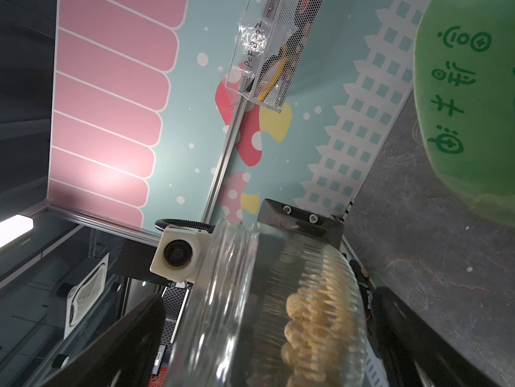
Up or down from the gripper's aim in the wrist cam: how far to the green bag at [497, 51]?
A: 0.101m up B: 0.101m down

A

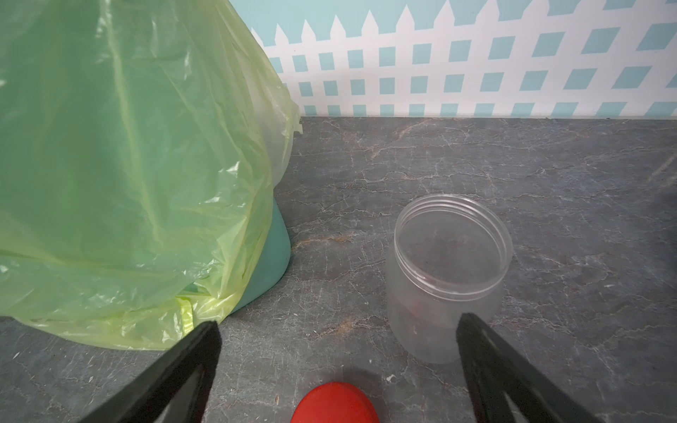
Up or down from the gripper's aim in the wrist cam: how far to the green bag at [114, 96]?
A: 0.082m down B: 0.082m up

B

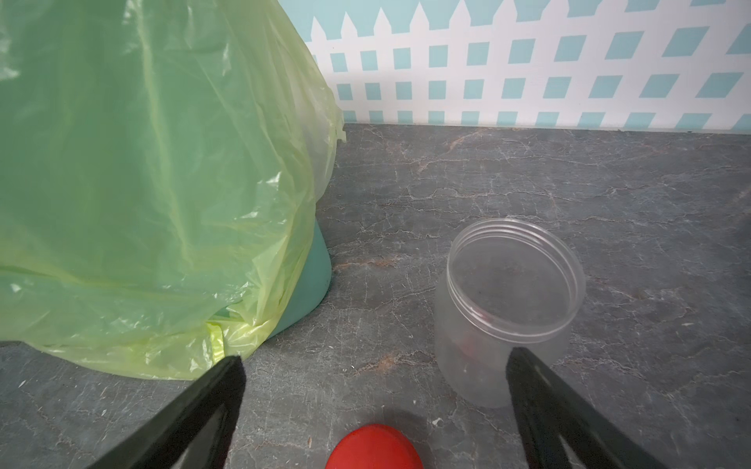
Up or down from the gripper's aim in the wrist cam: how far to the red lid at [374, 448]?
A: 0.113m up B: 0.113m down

B

